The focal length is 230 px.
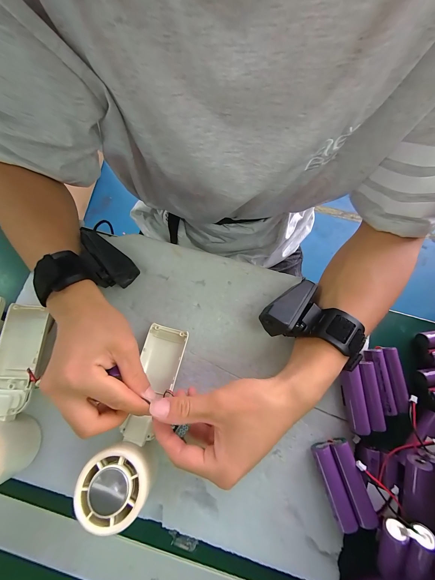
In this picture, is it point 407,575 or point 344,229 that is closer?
point 407,575

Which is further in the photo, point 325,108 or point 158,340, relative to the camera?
point 158,340

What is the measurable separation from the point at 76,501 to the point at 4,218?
284 millimetres

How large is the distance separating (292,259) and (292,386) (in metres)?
0.360

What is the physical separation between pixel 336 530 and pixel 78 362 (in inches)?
11.09

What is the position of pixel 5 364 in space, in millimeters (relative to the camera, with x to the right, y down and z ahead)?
(-217, 76, 234)

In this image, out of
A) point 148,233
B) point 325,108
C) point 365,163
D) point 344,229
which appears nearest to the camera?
point 325,108

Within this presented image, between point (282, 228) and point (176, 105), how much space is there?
11.01 inches

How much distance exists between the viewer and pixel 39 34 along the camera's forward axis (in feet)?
0.529

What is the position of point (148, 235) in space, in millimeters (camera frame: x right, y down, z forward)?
(-148, -118, 494)

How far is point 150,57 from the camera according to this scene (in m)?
0.165

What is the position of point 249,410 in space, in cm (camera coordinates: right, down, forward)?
(2.5, 9.3, 17.7)

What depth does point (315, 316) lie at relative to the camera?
0.230m

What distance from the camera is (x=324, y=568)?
21.2cm

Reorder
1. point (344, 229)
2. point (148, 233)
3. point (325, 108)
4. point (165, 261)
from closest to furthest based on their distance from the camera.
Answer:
point (325, 108)
point (165, 261)
point (148, 233)
point (344, 229)

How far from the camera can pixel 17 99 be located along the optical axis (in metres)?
0.197

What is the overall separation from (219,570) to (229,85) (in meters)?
0.424

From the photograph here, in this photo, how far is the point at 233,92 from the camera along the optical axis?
0.173m

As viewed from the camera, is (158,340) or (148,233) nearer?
(158,340)

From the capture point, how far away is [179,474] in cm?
23.1

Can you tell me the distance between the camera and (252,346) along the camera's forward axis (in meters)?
0.261

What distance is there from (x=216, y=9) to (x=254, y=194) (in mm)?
134

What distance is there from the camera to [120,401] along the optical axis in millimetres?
184
